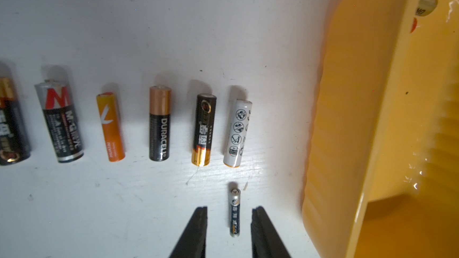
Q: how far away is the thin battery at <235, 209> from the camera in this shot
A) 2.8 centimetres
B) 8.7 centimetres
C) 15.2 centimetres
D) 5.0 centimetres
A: C)
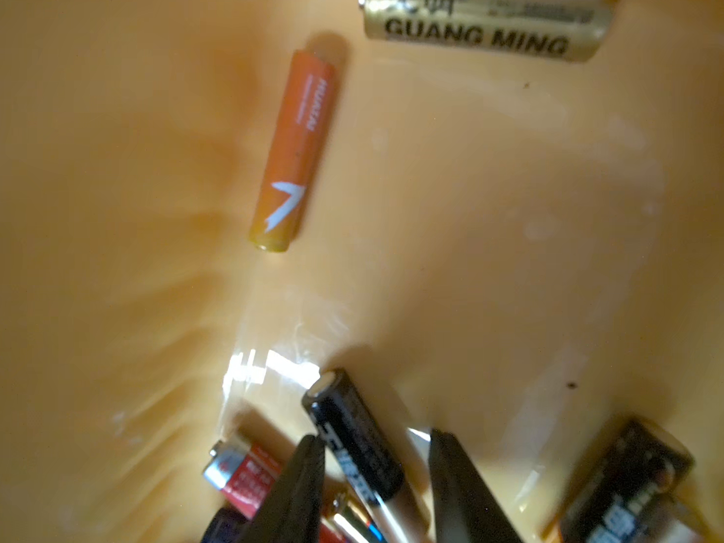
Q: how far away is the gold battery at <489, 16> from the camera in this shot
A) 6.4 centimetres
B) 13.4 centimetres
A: A)
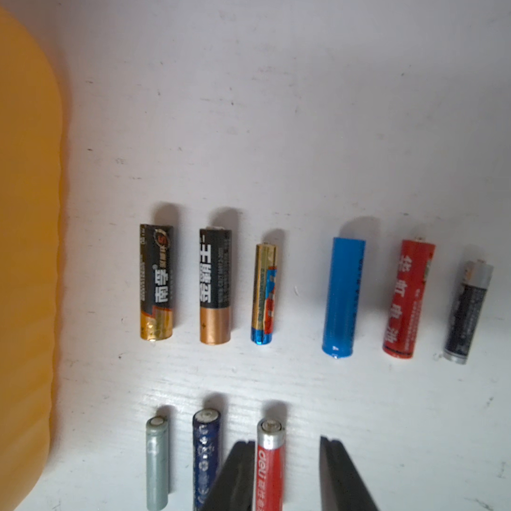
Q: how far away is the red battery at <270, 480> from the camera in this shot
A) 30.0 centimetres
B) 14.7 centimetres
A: B)
